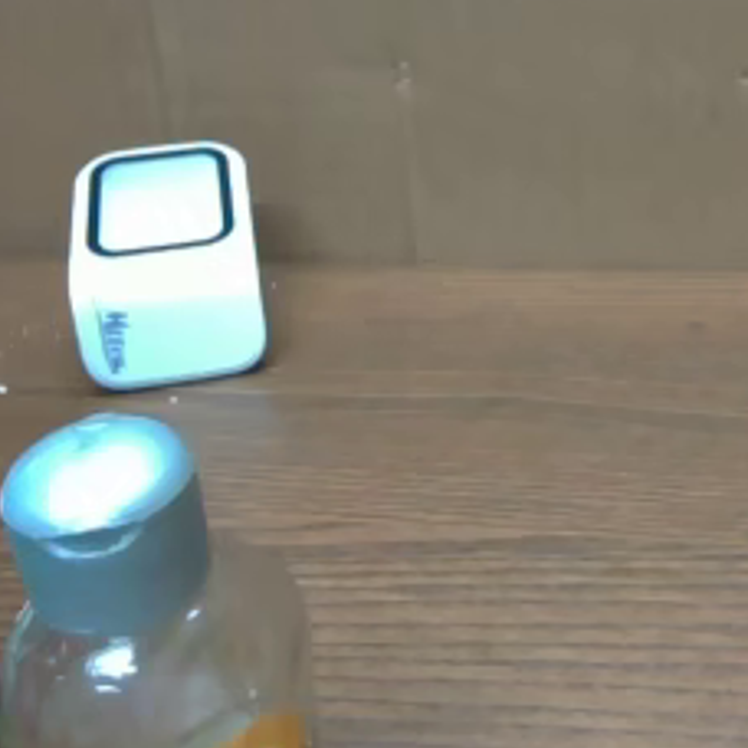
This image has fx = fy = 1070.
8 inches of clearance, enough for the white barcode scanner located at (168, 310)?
yes

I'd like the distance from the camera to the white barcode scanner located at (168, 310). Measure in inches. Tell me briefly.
Somewhere near 20.1 inches.

